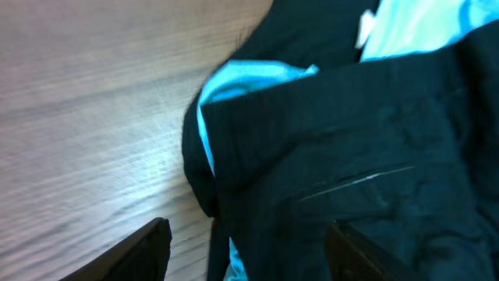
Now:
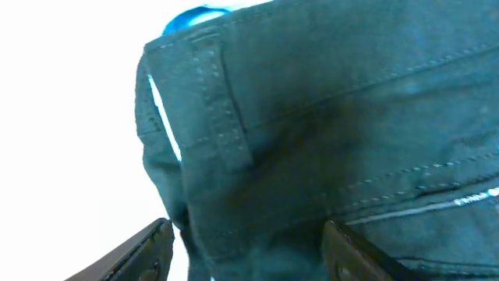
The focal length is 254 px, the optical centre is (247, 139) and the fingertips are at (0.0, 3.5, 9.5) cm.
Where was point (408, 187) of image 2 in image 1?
[333, 177]
